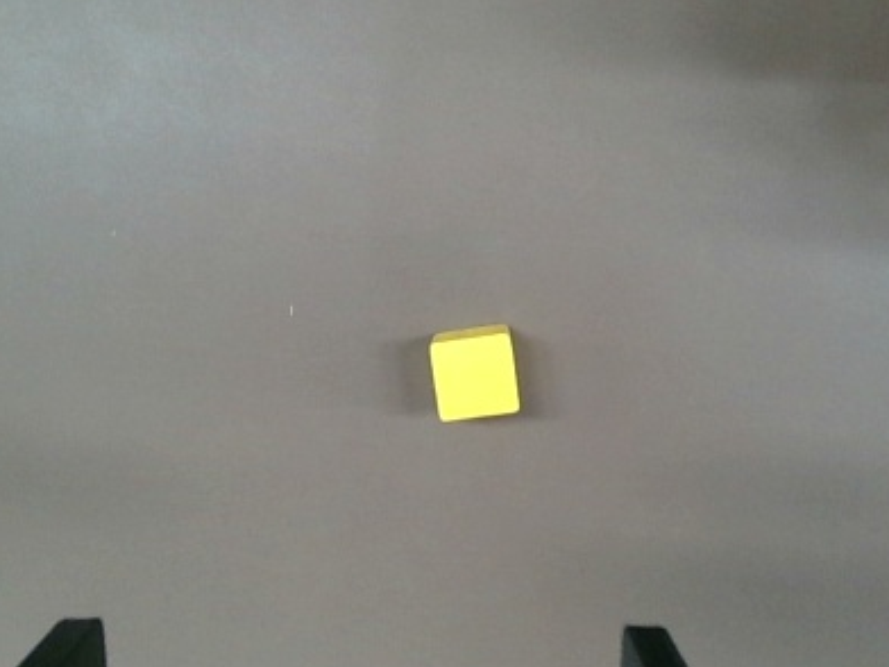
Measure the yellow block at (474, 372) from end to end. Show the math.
True size: about 5.8 cm
Edge pixels: (470, 327), (480, 421)
Apparent size = sqrt((480 - 470)^2 + (421 - 327)^2) = 95 px
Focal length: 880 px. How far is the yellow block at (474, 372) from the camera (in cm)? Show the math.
Depth = focal length * true size / apparent size = 880 * 5.8 / 95 = 53.7 cm
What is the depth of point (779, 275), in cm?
56.9
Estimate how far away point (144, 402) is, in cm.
60.7
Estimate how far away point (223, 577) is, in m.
0.62
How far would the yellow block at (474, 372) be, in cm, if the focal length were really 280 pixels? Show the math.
Depth = focal length * true size / apparent size = 280 * 5.8 / 95 = 17.1 cm
